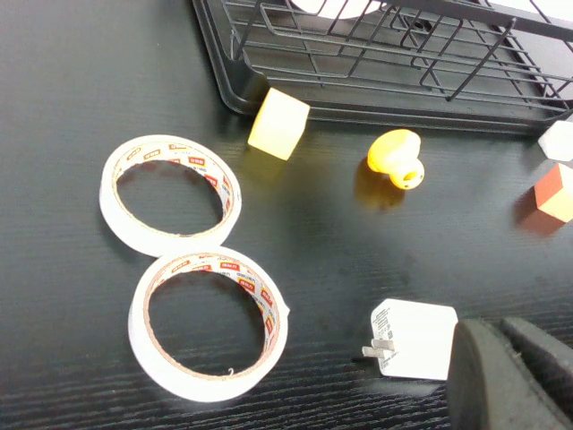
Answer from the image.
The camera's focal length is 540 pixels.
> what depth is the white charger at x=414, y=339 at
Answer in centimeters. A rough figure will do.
Roughly 36cm.
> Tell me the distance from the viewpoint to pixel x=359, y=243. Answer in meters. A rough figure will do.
Roughly 0.44m.
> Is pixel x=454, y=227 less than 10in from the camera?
No.
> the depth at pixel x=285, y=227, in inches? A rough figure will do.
Roughly 17in.
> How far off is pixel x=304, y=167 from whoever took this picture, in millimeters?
Roughly 473mm.
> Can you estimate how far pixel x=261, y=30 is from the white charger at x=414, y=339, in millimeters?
Roughly 350mm.
